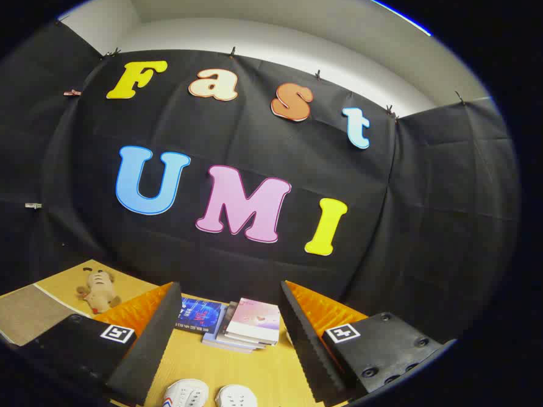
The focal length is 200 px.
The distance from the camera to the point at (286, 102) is 87.3 centimeters.
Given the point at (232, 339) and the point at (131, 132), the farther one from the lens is the point at (131, 132).
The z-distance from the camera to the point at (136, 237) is 74.5 centimeters.
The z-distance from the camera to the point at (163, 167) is 76.1 centimeters.
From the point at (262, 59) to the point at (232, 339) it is 147.8 centimeters.
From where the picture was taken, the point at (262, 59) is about 87.0 centimeters away.
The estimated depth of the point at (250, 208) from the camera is 84.2 centimeters.
